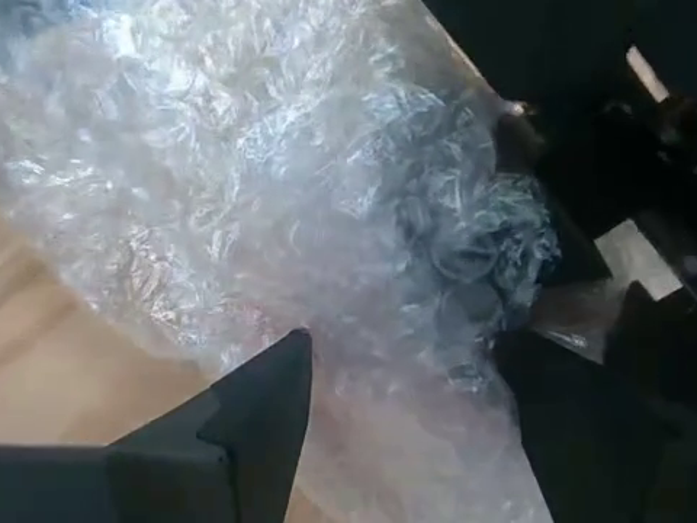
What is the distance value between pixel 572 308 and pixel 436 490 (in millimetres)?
56

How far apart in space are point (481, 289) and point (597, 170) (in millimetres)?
36

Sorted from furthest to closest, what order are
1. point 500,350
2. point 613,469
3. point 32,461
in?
1. point 500,350
2. point 613,469
3. point 32,461

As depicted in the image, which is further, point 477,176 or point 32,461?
point 477,176

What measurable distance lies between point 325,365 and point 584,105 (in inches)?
3.17

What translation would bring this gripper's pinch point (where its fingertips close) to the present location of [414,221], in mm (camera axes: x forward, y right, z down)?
(2, 3, -28)

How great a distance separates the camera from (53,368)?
0.123m

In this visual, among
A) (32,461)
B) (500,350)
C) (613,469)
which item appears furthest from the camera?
(500,350)

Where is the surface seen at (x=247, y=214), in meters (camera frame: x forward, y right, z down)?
(0.118, -0.025, -0.012)

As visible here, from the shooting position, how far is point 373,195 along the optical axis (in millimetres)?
113

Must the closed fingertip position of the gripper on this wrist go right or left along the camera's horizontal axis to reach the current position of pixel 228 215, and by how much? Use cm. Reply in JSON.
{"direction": "left", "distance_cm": 4.3}

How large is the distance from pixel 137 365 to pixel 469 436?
0.090 m

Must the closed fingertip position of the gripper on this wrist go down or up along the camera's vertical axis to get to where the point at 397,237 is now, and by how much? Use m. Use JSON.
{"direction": "up", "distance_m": 0.025}

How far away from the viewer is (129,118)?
0.121 m

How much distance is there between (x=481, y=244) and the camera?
0.353 ft

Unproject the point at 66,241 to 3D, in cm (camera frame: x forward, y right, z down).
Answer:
(12.6, -7.5, -0.5)

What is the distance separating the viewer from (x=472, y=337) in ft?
0.363

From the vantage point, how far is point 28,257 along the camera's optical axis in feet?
0.414

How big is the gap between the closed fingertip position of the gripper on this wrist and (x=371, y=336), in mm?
11

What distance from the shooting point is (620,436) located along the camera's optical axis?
63 millimetres

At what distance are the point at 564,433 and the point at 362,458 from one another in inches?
2.28

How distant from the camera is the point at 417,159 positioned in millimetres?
111

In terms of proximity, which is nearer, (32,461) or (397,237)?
(32,461)

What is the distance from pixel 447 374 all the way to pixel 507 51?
72 millimetres

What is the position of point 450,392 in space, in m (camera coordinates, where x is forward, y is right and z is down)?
(0.114, 0.025, 0.032)

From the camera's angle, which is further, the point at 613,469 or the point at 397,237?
the point at 397,237

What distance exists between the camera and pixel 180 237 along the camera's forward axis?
0.122 meters
